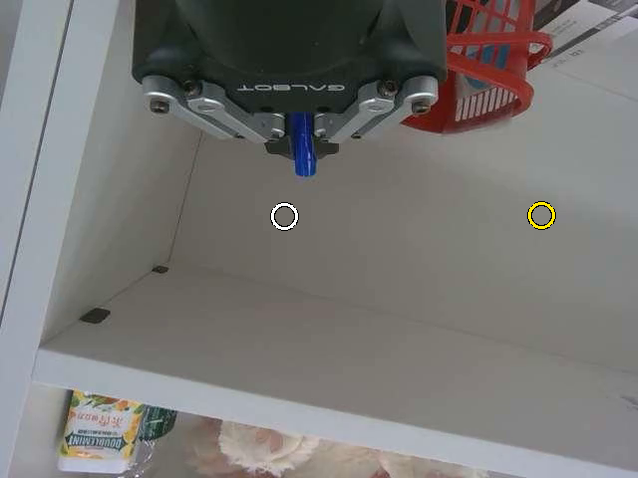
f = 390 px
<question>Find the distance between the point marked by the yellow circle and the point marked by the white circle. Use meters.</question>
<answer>~0.31 m</answer>
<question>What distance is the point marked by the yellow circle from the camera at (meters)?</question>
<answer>~0.47 m</answer>
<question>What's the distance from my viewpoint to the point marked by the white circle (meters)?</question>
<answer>~0.43 m</answer>
